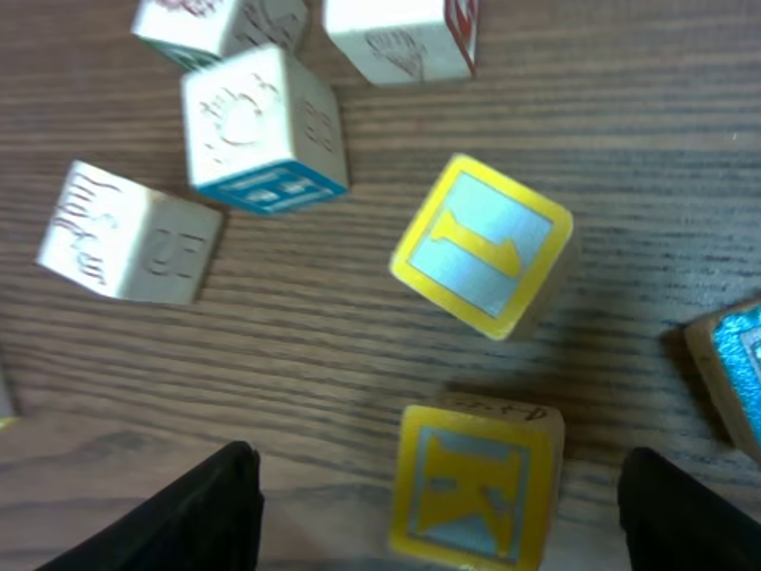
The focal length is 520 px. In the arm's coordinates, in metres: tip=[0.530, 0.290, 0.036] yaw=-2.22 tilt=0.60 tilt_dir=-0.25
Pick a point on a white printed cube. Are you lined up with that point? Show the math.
White printed cube: pixel (130, 237)
Going straight down, the gripper lands at: (459, 464)
Error right in the image ≈ -0.091 m
Error up in the image ≈ 0.050 m
Image right, in the arm's axes = (cos(yaw), sin(yaw)) = (cos(-2.22), sin(-2.22)) = (-0.605, -0.797)
Image up, in the arm's axes = (-sin(yaw), cos(yaw)) = (0.797, -0.605)
Move = error right * image right + error up * image up = -0.091 * (-0.605, -0.797) + 0.050 * (0.797, -0.605) = (0.095, 0.042) m
Goal = tip + move = (0.530, 0.290) + (0.095, 0.042) = (0.625, 0.332) m
Distance to move = sqrt(0.095^2 + 0.042^2) = 0.104 m
Lined up (within 0.02 m)? 0.104 >= 0.02, so no
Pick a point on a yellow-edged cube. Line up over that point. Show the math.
Yellow-edged cube: pixel (485, 254)
Going straight down, the gripper lands at: (459, 464)
Error right in the image ≈ 0.005 m
Error up in the image ≈ 0.041 m
Image right, in the arm's axes = (cos(yaw), sin(yaw)) = (cos(-2.22), sin(-2.22)) = (-0.605, -0.797)
Image up, in the arm's axes = (-sin(yaw), cos(yaw)) = (0.797, -0.605)
Move = error right * image right + error up * image up = 0.005 * (-0.605, -0.797) + 0.041 * (0.797, -0.605) = (0.030, -0.029) m
Goal = tip + move = (0.530, 0.290) + (0.030, -0.029) = (0.560, 0.261) m
Distance to move = sqrt(0.030^2 + (-0.029)^2) = 0.042 m
Lined up before the move (within 0.02 m)? 0.042 >= 0.02, so no
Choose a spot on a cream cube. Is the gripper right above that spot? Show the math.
Cream cube: pixel (405, 38)
Going straight down, the gripper lands at: (459, 464)
Error right in the image ≈ -0.017 m
Error up in the image ≈ 0.097 m
Image right, in the arm's axes = (cos(yaw), sin(yaw)) = (cos(-2.22), sin(-2.22)) = (-0.605, -0.797)
Image up, in the arm's axes = (-sin(yaw), cos(yaw)) = (0.797, -0.605)
Move = error right * image right + error up * image up = -0.017 * (-0.605, -0.797) + 0.097 * (0.797, -0.605) = (0.088, -0.045) m
Goal = tip + move = (0.530, 0.290) + (0.088, -0.045) = (0.618, 0.245) m
Distance to move = sqrt(0.088^2 + (-0.045)^2) = 0.099 m
Lined up (within 0.02 m)? 0.099 >= 0.02, so no
